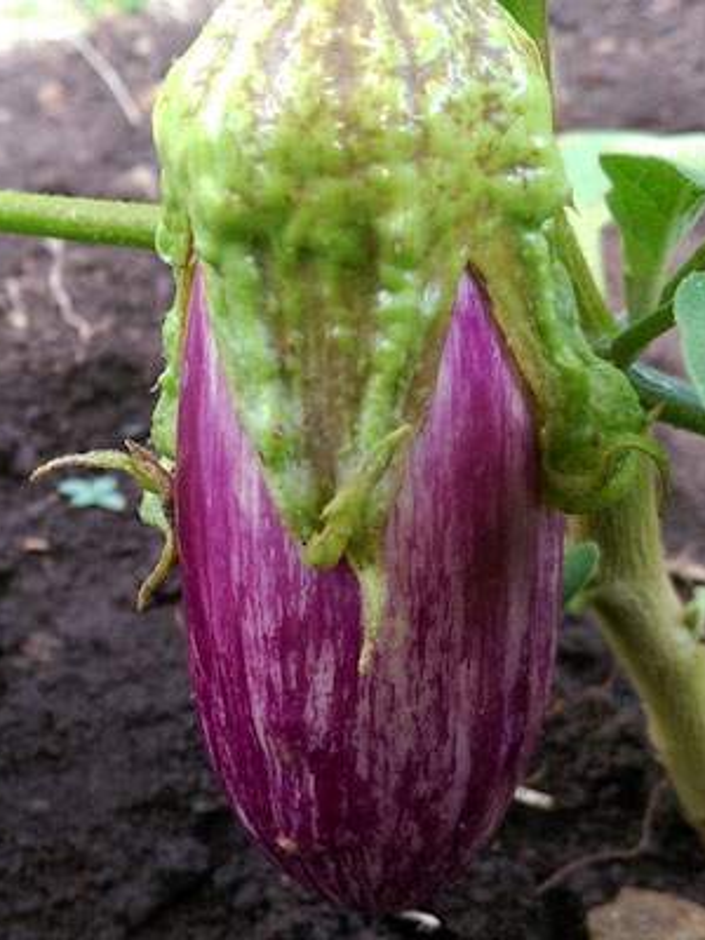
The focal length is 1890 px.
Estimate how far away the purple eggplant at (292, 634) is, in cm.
22.1
